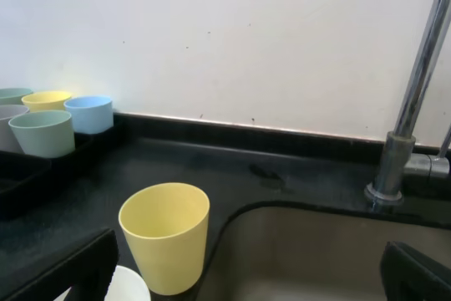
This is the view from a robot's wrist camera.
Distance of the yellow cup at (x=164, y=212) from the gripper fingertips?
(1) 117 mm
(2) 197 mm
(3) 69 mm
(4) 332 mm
(2) 197 mm
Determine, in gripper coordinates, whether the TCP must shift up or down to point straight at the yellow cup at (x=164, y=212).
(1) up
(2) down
(2) down
